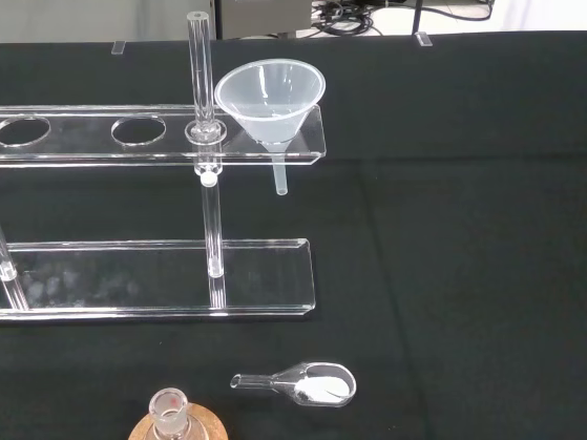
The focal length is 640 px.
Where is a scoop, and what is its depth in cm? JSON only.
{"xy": [306, 386], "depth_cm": 54.8}
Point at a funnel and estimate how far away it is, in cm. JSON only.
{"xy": [270, 104], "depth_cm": 55.3}
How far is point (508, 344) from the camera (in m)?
0.598
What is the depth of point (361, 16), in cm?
268.9
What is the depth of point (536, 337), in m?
0.604
